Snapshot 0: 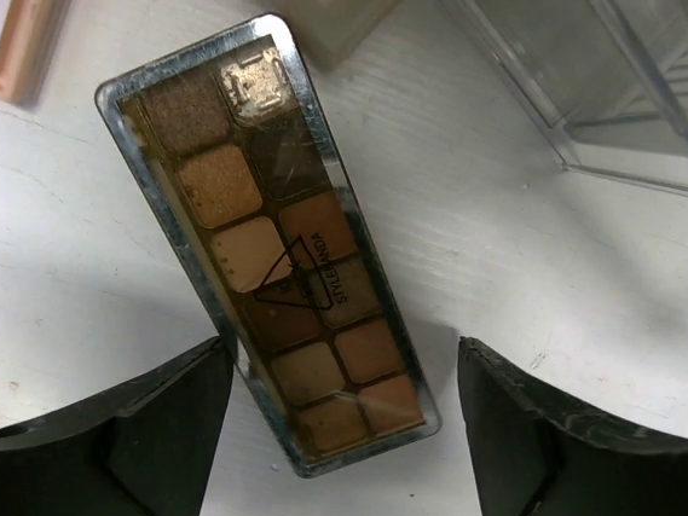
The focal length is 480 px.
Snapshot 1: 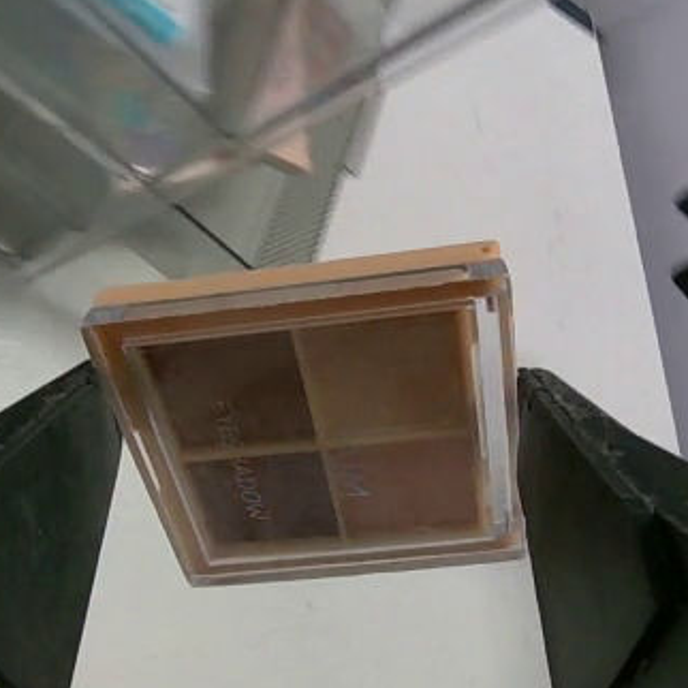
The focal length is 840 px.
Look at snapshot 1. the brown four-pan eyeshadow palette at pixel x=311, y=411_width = 67 millimetres
